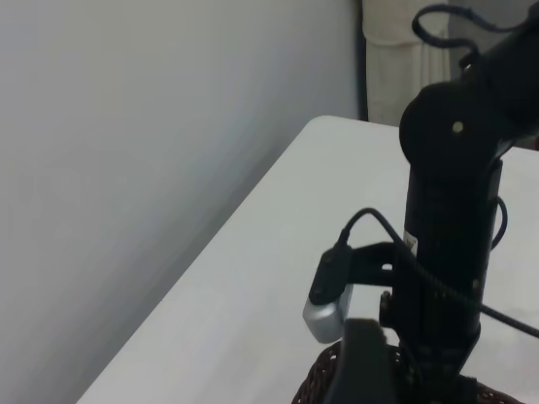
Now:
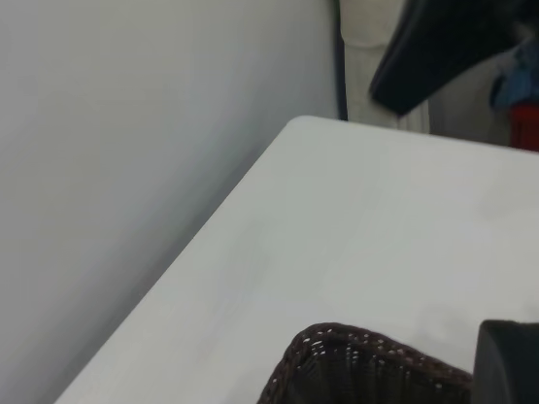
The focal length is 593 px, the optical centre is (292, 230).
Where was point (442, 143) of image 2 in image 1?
hidden
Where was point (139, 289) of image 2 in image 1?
[155, 295]
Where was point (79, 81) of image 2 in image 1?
[95, 79]
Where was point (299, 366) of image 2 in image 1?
[325, 385]
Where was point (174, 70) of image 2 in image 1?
[193, 68]
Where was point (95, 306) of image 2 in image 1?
[110, 312]
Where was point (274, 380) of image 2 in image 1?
[298, 400]
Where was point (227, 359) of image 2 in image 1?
[246, 372]
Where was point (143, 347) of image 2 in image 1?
[159, 357]
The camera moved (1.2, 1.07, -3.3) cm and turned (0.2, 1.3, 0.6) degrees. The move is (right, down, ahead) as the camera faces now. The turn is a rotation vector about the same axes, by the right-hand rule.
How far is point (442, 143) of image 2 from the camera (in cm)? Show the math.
Same point in image 1: hidden, so can't triangulate
Depth by eye ≈ 91.1 cm
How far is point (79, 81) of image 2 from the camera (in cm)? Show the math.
Same point in image 1: (95, 79)
Lens distortion: small
Without the rotation = (95, 79) rotated by (-0.2, -1.3, -0.6) degrees = (79, 82)
Shift in y = 82 − 81 = 1 px, too small to triangulate
Depth by eye ≈ 71.9 cm
